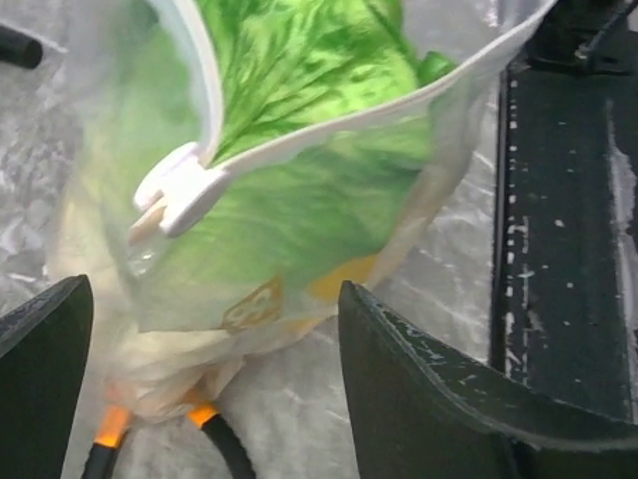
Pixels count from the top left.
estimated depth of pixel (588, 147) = 415 mm.
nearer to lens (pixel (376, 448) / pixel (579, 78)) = Pixel (376, 448).
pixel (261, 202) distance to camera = 174 mm.
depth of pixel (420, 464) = 86 mm.
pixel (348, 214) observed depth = 184 mm.
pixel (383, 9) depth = 187 mm.
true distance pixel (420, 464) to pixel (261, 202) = 102 mm.
